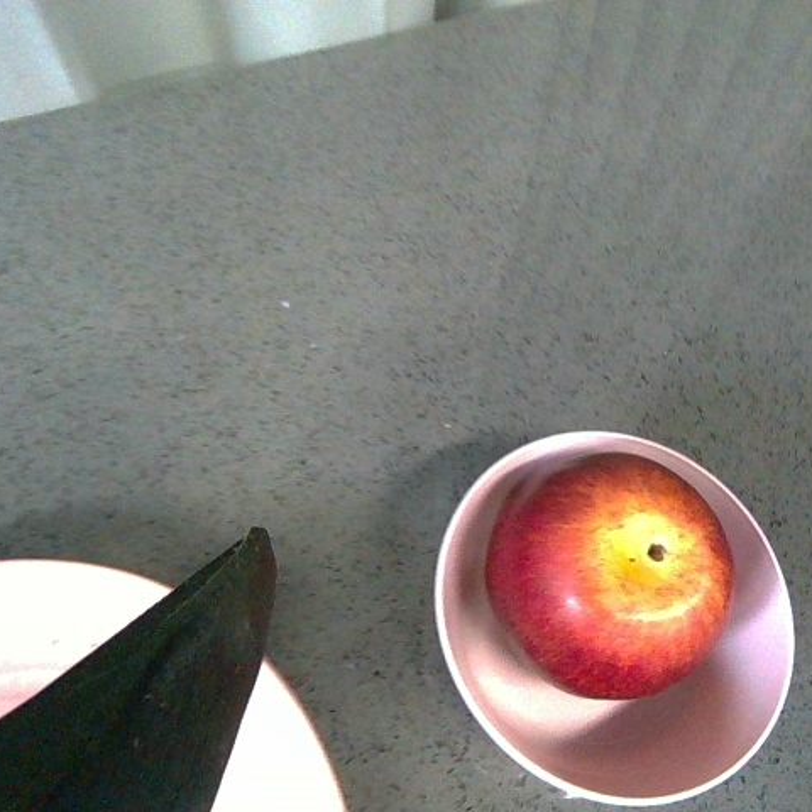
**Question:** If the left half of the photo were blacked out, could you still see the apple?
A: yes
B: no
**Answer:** A

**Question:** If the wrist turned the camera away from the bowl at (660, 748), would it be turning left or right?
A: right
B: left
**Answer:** B

